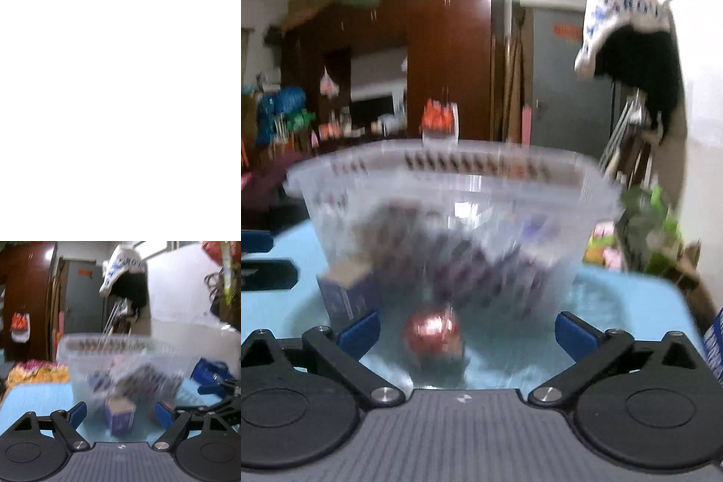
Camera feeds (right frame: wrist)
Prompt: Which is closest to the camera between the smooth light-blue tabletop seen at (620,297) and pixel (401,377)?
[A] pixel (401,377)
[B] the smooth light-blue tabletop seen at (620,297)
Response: [A] pixel (401,377)

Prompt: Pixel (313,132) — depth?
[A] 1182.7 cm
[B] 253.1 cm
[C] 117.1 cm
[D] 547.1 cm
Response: [B] 253.1 cm

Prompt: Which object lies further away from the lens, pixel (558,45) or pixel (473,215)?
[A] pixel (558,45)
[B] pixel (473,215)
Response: [A] pixel (558,45)

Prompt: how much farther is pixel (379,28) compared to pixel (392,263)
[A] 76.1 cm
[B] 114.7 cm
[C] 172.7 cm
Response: [C] 172.7 cm

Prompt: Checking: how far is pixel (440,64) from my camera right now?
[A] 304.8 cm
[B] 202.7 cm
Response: [B] 202.7 cm

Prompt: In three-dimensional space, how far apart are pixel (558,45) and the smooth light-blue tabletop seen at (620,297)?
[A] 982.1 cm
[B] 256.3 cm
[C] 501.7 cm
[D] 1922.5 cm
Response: [B] 256.3 cm

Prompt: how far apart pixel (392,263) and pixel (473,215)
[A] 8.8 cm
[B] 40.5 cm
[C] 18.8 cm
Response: [A] 8.8 cm

